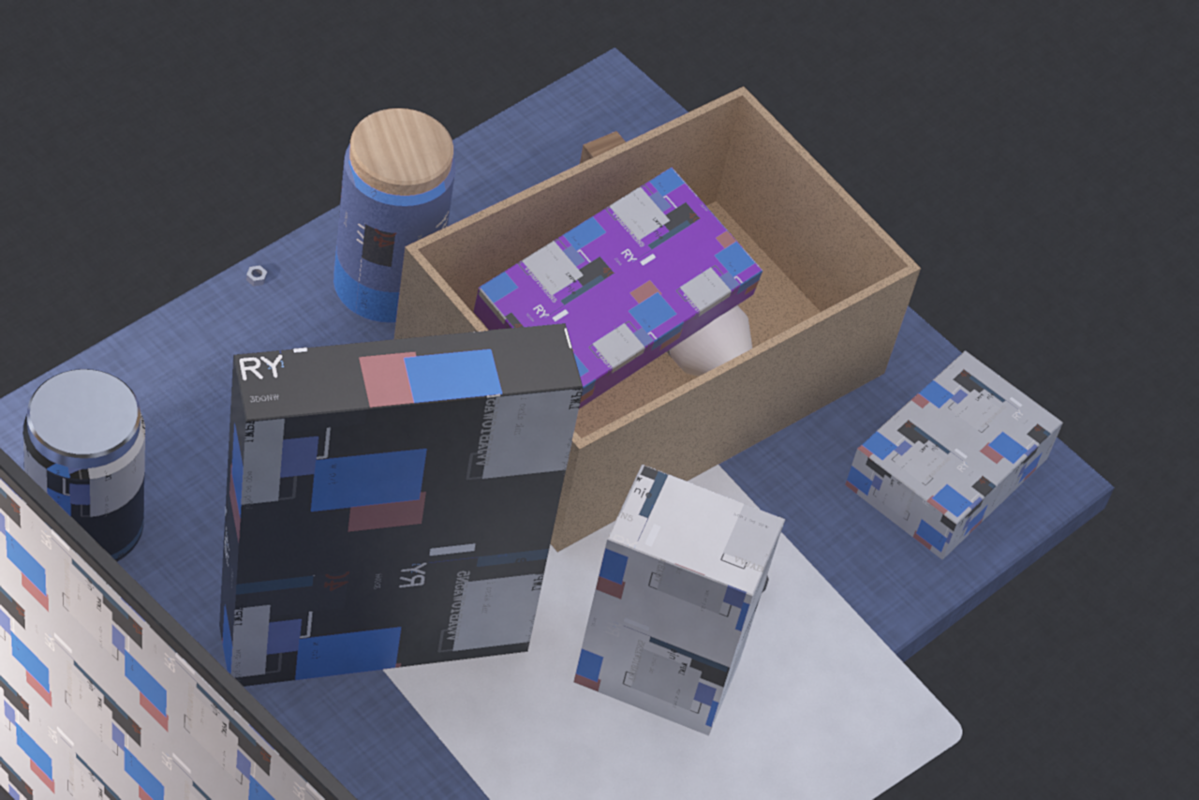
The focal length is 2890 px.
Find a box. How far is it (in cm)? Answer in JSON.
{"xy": [953, 454], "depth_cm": 201.7}
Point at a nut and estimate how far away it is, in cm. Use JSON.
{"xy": [258, 272], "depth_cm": 208.8}
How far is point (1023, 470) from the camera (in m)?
2.044
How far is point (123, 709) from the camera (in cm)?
145.6
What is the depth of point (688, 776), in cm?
188.3
